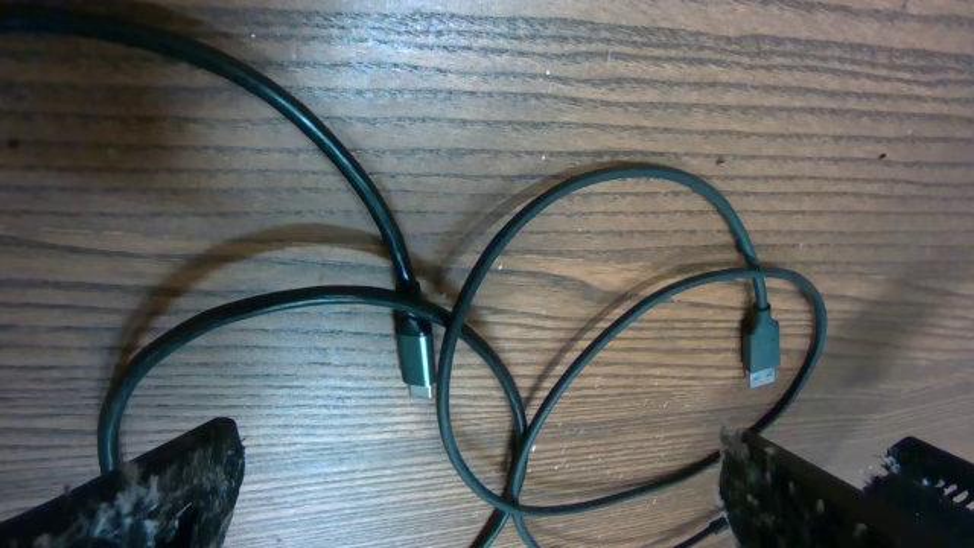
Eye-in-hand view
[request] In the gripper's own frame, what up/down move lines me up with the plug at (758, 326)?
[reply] 3.8 cm down
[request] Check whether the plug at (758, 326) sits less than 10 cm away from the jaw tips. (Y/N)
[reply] N
